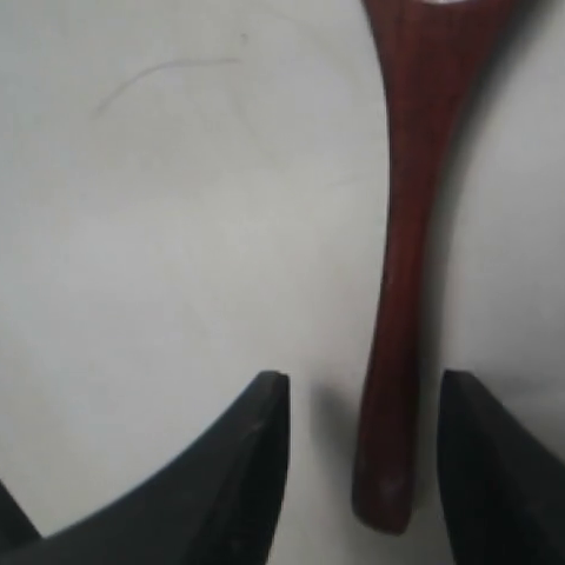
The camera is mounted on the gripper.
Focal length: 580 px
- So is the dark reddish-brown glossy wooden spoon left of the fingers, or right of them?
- Should be right.
